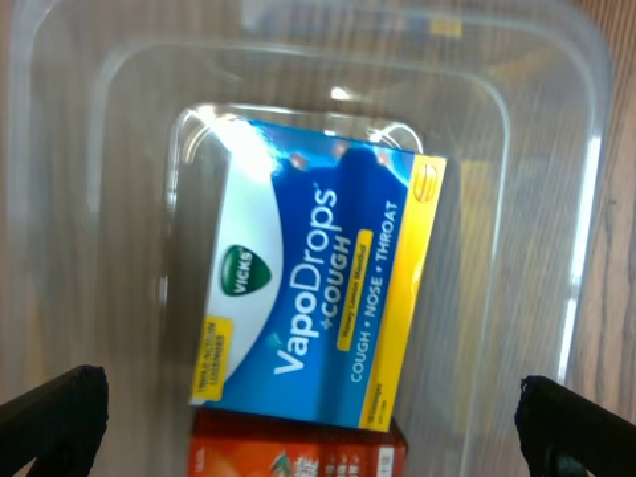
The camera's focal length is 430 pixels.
Query: closer to camera: pixel (265, 166) or pixel (123, 321)?
Result: pixel (265, 166)
Query: What's the camera depth reading for pixel (437, 107) (centimeters)? A rough figure will do.
Result: approx. 19 cm
Query: camera distance: pixel (204, 455) less than pixel (501, 141)? (yes/no)
Result: yes
Query: Check: pixel (25, 212) nearer than 10 cm to camera? (yes/no)
Result: no
Query: Calculate the distance from pixel (25, 212) to pixel (204, 455). (in centimeters) A rough figure will do.
Result: approx. 13 cm
Query: How far does pixel (72, 107) lie from the point of view of this shot (centimeters)? A rough figure will do.
Result: approx. 18 cm
Query: Please compute the straight-line distance between pixel (437, 107) and pixel (123, 321). (in centimeters) A rough figure will do.
Result: approx. 17 cm
